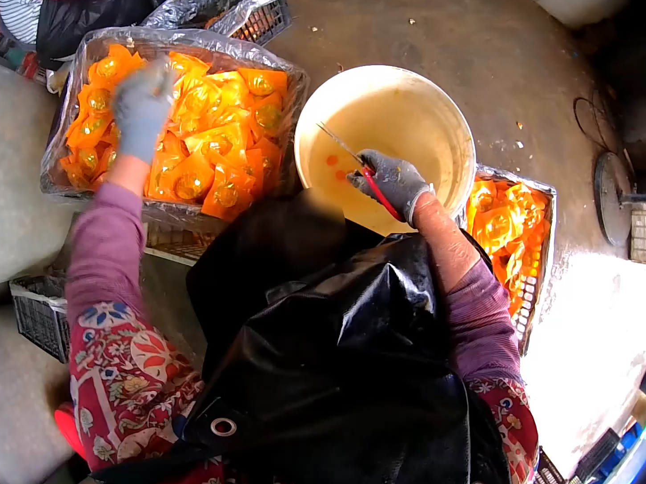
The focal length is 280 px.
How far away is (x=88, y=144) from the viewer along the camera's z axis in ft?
1.006

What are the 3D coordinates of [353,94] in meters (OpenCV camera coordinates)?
(0.055, -0.234, 0.393)

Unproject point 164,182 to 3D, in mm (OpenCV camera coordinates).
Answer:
(-272, -105, 414)

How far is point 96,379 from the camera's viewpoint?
4.74 inches

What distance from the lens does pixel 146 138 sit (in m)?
0.272

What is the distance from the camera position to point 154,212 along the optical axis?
394 mm

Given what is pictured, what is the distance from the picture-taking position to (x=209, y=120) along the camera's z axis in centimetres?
41.7

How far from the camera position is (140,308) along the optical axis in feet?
0.770

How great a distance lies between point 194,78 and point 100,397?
1.591 feet

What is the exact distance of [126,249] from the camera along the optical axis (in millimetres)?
251

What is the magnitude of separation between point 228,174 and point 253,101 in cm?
16.8

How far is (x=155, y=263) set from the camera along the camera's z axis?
790 mm

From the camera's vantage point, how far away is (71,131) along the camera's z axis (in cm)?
30.3

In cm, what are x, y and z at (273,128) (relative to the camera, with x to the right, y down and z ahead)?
(-9.3, -22.5, 50.3)

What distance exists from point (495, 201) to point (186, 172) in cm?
67.1

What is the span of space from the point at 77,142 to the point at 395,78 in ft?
1.822

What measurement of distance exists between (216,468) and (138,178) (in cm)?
31.6
